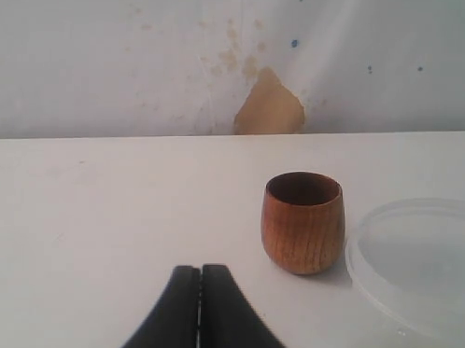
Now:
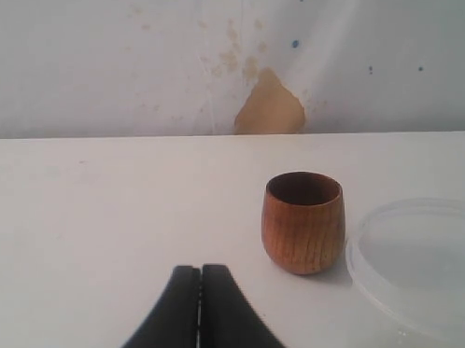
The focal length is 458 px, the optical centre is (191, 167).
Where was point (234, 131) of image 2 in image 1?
[234, 130]
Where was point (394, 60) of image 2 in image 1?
[393, 59]
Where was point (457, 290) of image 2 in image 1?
[457, 290]
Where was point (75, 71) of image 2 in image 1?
[74, 71]
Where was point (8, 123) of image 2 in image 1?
[8, 123]
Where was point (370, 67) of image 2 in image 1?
[369, 67]
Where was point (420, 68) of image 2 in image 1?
[419, 68]
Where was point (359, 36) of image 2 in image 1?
[358, 36]
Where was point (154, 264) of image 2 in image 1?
[154, 264]
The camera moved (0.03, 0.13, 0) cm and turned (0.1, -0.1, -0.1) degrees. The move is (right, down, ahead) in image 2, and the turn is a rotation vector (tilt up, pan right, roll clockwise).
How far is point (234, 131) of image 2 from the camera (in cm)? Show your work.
Same point in image 1: (234, 130)
Lens distortion: small
With the camera's turn undone = (234, 130) rotated by (-0.1, 0.1, 0.1) degrees = (235, 131)
Shift in x = 235 - 234 = 1 px, too small to triangulate
Depth by eye ≈ 72.0 cm
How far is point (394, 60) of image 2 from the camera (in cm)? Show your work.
Same point in image 1: (393, 59)
Lens distortion: small
With the camera's turn undone = (393, 59) rotated by (-0.1, 0.1, 0.1) degrees = (394, 60)
Shift in x = 394 - 394 = 0 px, too small to triangulate
Depth by eye ≈ 63.6 cm
